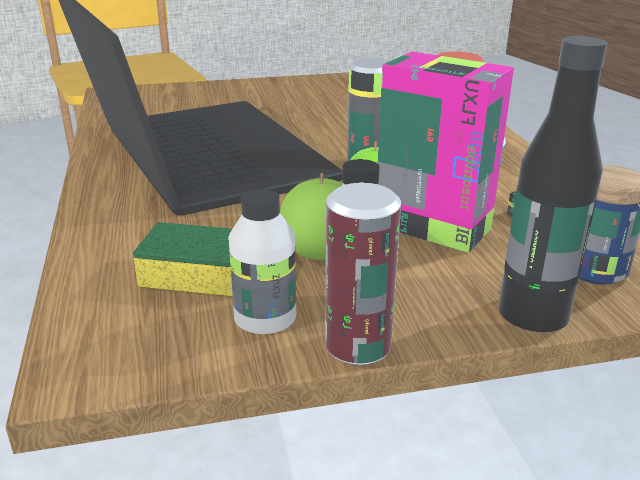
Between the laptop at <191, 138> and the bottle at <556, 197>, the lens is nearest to the bottle.
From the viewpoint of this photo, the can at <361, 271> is 48.5 cm away.
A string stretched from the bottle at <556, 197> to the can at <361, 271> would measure 15.8 cm.
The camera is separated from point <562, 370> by 166.2 cm.
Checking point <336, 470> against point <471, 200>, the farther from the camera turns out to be point <336, 470>.
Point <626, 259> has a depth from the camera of 61.7 cm.
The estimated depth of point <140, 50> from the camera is 330.3 cm.
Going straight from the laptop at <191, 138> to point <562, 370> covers 115.4 cm.
